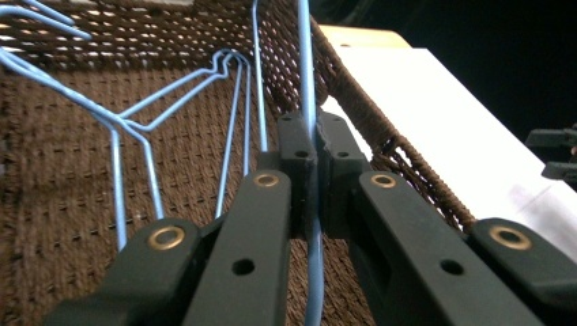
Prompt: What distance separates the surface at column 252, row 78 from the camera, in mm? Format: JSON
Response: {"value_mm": 382}

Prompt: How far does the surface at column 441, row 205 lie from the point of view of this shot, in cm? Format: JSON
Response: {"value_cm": 21.7}

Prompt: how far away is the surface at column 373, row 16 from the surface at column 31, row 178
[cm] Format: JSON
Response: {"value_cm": 166.5}

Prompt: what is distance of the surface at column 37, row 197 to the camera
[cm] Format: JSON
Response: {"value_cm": 20.8}

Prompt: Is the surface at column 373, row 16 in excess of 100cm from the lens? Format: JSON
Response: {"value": true}

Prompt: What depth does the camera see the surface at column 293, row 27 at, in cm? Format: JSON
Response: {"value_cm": 31.6}

